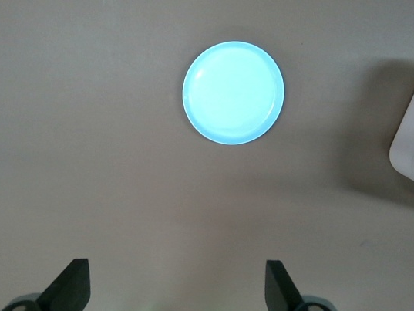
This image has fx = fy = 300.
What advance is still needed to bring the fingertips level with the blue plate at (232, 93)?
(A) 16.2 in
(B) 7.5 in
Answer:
(A) 16.2 in
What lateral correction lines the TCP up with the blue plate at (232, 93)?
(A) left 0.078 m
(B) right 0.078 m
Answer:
(B) right 0.078 m
